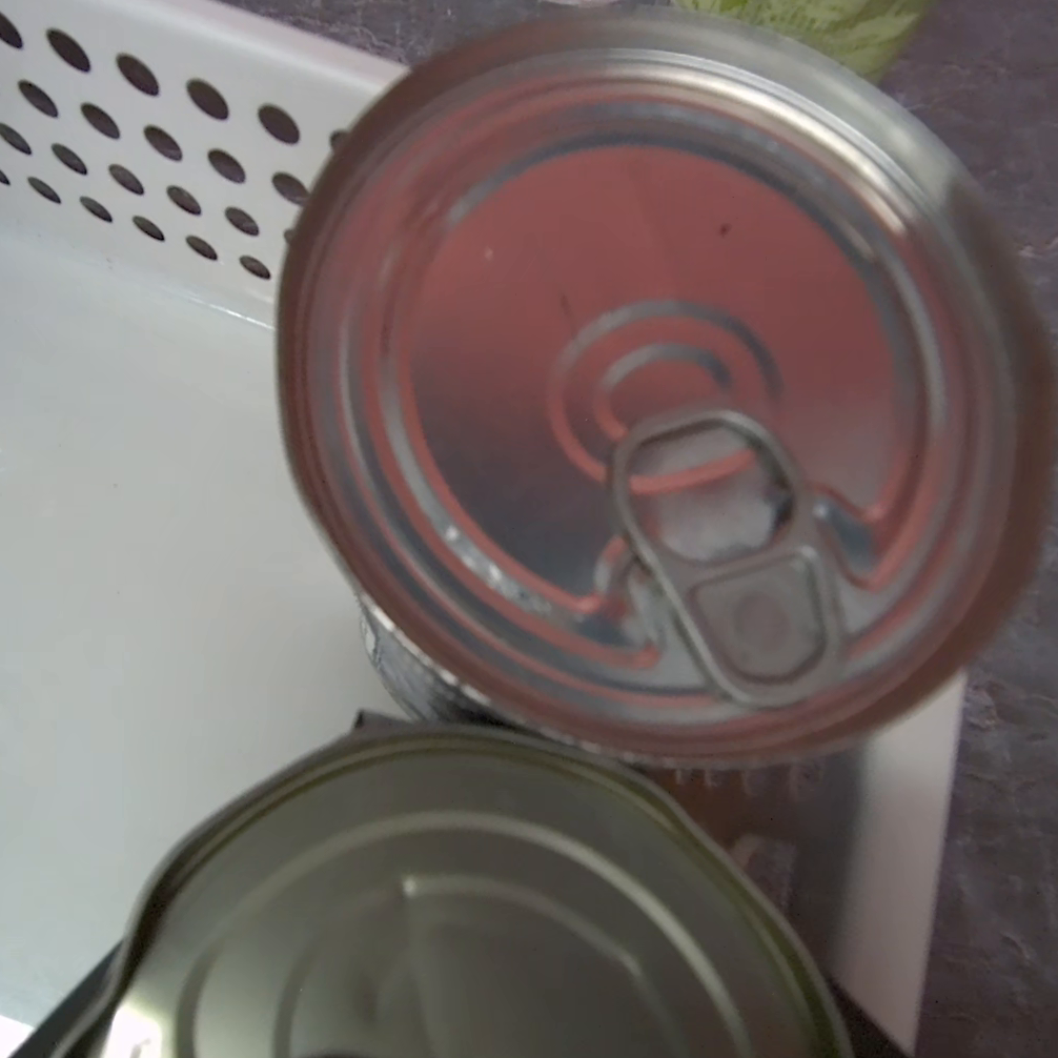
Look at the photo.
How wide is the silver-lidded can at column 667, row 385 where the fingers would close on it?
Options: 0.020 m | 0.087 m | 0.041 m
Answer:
0.087 m
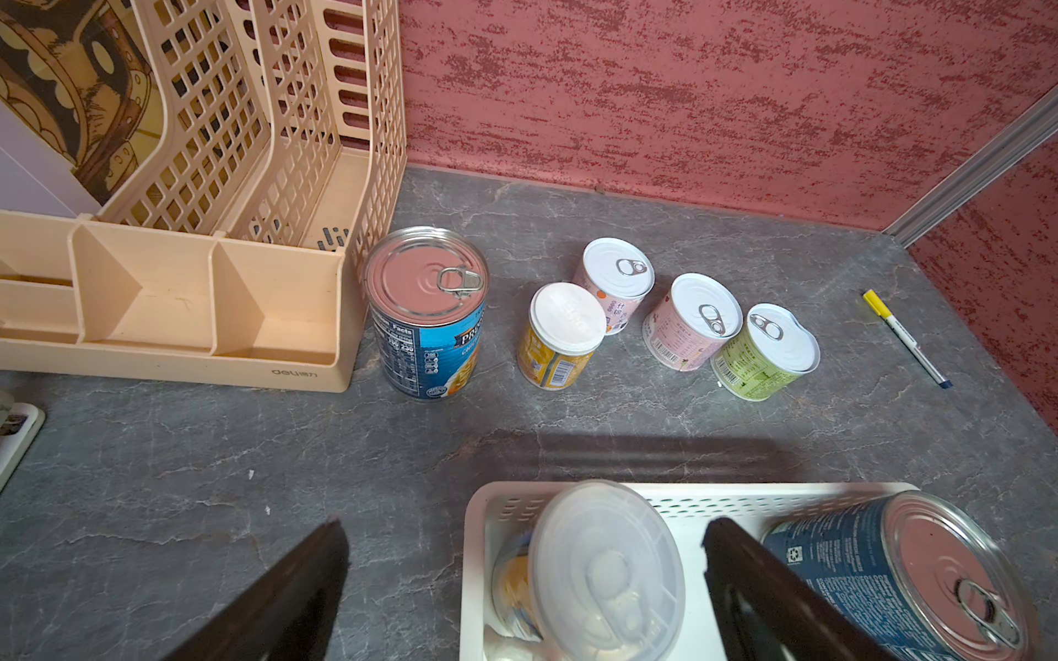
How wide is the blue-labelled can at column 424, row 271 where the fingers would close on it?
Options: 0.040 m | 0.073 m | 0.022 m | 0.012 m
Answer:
0.073 m
